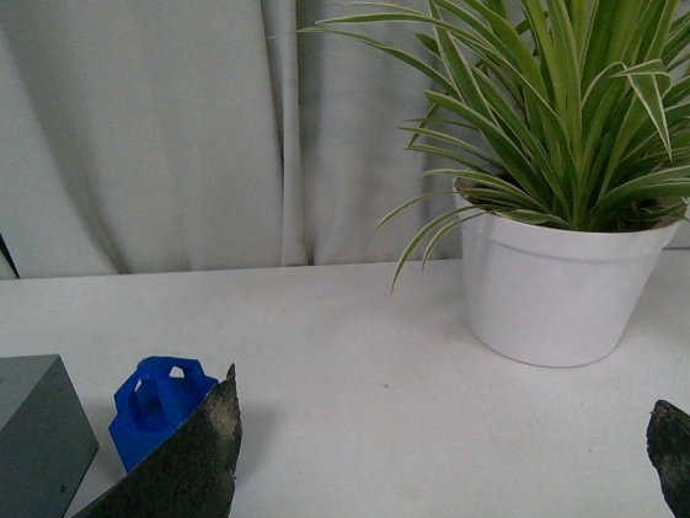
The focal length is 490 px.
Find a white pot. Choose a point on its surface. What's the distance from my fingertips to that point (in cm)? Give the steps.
Where the fingertips would meet: pixel (432, 411), depth ≈ 10.0 cm
White pot: pixel (556, 283), depth ≈ 35.8 cm
Ahead = object depth − fingertip depth = 35.8 − 10.0 = 25.8 cm
Right of the fingertips ≈ 11.1 cm
Down from the fingertips ≈ -3.5 cm
Distance = √(ahead² + right² + down²) = √(25.8² + 11.1² + (-3.5)²) = 28.3 cm
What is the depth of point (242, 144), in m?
0.468
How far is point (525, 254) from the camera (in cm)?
35.2
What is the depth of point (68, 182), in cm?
47.6
